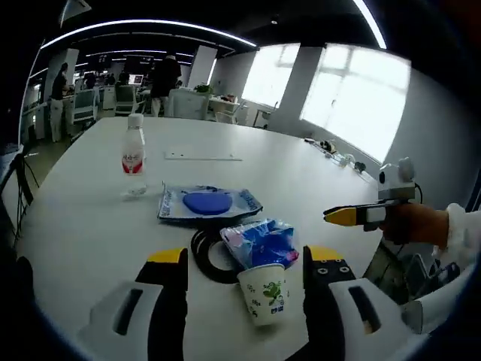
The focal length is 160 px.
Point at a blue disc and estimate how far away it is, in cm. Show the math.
Position in the image: (208, 202)
Opposite edges: (184, 204), (232, 202)
Size in the image = √((232 − 184)² + (204 − 202)²) = 48 px
True size ≈ 10.6 cm
Distance from the camera = focal length × true size ÷ size in the image = 160 × 10.6 ÷ 48 = 35.3 cm
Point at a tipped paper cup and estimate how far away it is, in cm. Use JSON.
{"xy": [264, 295], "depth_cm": 15.5}
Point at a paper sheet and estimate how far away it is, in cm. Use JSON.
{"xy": [202, 158], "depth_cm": 54.2}
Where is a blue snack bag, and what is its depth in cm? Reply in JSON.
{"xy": [261, 241], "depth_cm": 24.7}
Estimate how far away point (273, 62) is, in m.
3.23
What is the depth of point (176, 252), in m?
0.09
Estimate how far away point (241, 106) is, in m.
2.88
